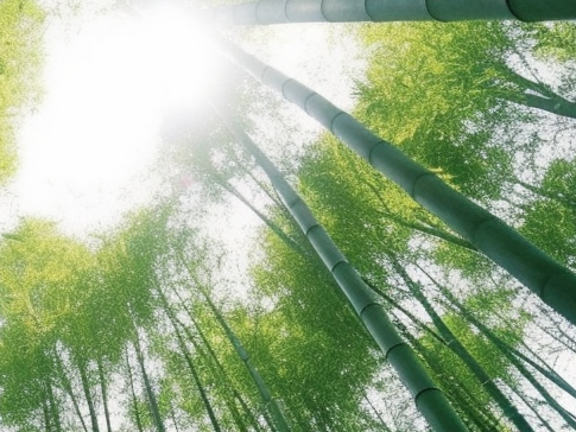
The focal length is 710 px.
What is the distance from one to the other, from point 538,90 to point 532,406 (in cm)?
189

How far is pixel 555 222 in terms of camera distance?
4507 mm

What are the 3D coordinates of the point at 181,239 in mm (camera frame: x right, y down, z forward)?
(-749, 161, 4888)

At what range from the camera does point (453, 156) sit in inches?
189

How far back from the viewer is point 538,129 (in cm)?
529

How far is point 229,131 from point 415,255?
1.37 metres

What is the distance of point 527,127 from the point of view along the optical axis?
5.27 meters

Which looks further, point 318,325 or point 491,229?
point 318,325

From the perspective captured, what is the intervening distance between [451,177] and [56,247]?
2.45 metres

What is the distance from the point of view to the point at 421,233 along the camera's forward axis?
14.9 feet

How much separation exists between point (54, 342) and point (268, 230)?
1.56 m

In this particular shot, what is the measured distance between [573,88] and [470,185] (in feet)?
3.93

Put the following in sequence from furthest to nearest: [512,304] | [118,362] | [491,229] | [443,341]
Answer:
1. [512,304]
2. [118,362]
3. [443,341]
4. [491,229]

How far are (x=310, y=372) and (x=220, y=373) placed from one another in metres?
1.00

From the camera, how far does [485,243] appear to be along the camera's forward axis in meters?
1.70

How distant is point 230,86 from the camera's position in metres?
5.02

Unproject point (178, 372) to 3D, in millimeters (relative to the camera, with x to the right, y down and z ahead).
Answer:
(-736, 1029, 4702)

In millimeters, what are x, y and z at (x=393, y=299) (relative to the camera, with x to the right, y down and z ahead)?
(498, 443, 4186)

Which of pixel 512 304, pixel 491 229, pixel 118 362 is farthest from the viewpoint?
pixel 512 304

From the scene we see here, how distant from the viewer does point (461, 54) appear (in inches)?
185

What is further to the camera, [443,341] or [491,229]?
[443,341]

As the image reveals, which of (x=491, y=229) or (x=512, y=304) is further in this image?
(x=512, y=304)

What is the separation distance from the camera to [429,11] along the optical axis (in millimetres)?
1687
